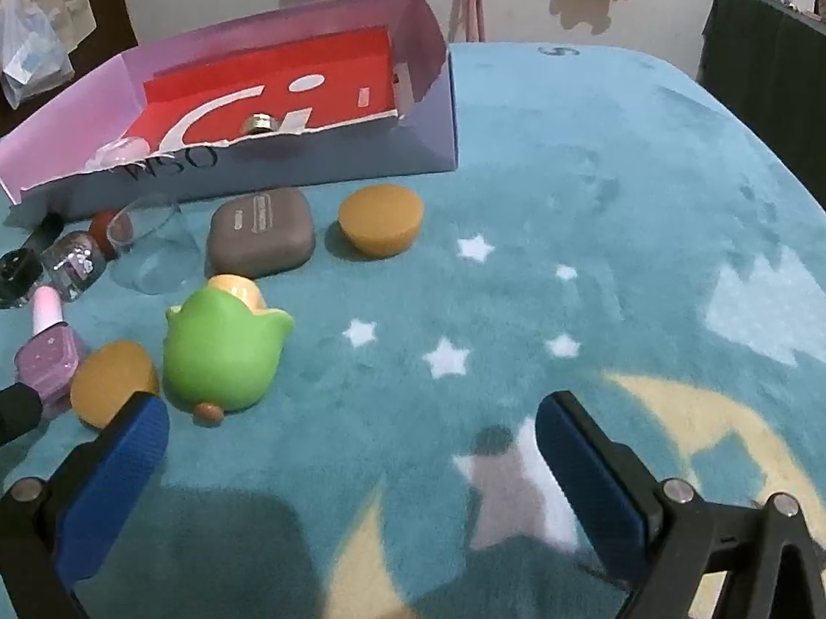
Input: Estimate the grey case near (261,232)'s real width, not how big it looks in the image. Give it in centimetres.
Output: Roughly 4.9 centimetres
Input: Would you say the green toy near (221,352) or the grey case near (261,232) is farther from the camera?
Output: The grey case
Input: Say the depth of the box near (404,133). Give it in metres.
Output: Roughly 0.217 metres
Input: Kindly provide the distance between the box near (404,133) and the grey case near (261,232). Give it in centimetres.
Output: Roughly 8.7 centimetres
